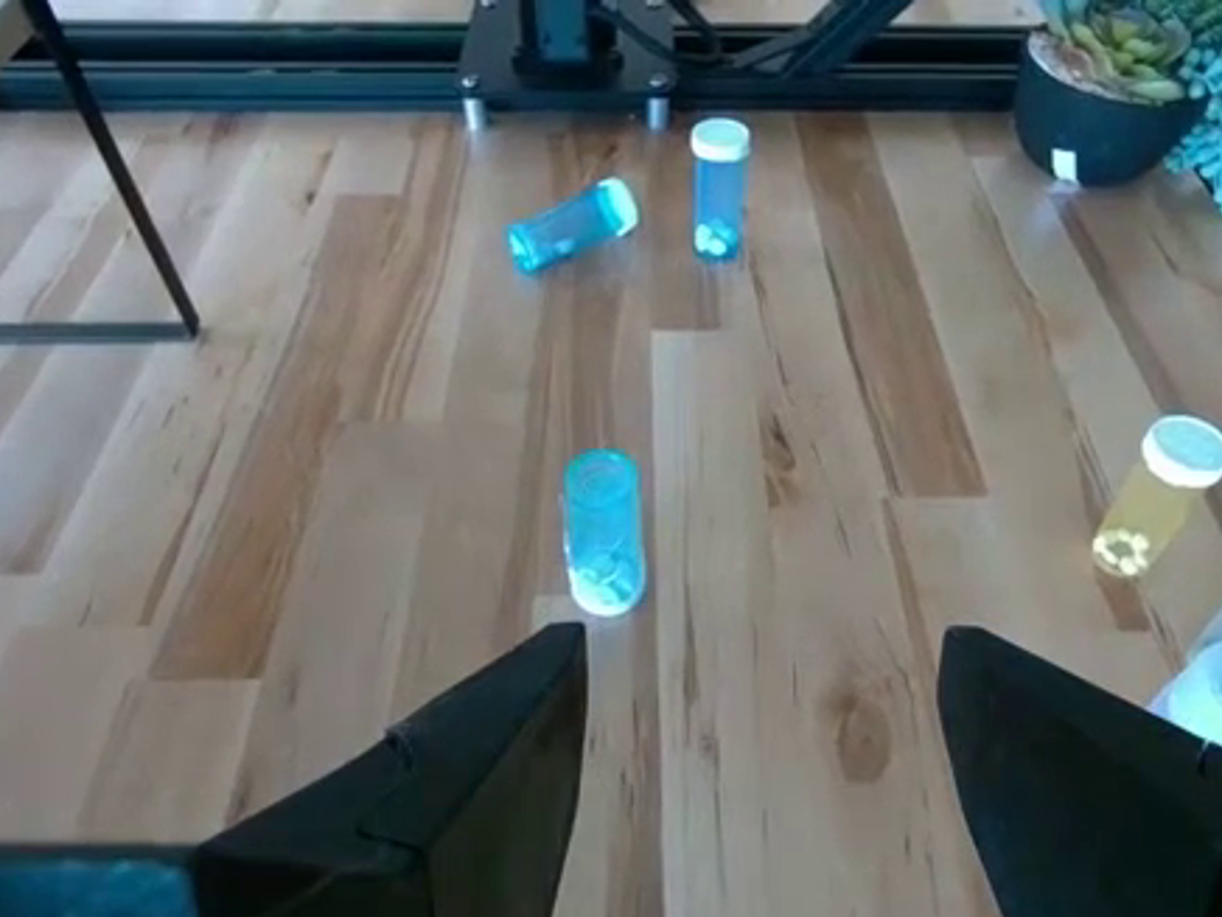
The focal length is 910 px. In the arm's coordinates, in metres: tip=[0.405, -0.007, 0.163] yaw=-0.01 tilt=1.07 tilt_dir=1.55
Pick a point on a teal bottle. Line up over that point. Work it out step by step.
Teal bottle: at (601, 528)
Where the gripper would land: below the image
Offset right in the image ≈ -0.040 m
Offset up in the image ≈ 0.127 m
Image right, in the arm's axes = (cos(yaw), sin(yaw)) = (cos(-0.01), sin(-0.01)) = (1.000, -0.010)
Image up, in the arm's axes = (-sin(yaw), cos(yaw)) = (0.010, 1.000)
Move = offset right × image right + offset up × image up = -0.040 × (1.000, -0.010) + 0.127 × (0.010, 1.000) = (-0.039, 0.127) m
Goal = tip + move = (0.405, -0.007) + (-0.039, 0.127) = (0.366, 0.120) m
Length of the move = √((-0.039)² + 0.127²) = 0.133 m
Lined up already (within 0.02 m)? 0.133 ≥ 0.02, so no
